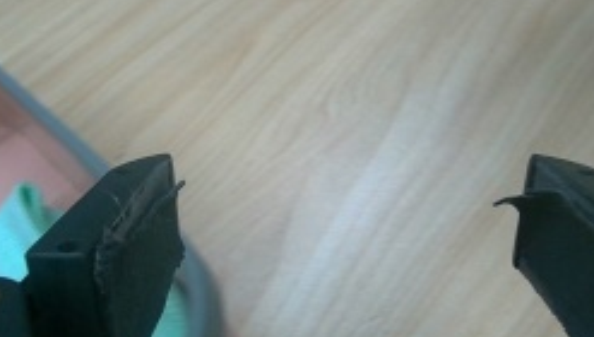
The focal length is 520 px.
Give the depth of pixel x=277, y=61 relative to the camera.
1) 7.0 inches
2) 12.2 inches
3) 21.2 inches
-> 2
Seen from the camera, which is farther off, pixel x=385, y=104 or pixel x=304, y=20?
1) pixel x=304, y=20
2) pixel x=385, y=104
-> 1
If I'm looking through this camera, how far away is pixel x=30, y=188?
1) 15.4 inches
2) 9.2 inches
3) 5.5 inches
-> 2
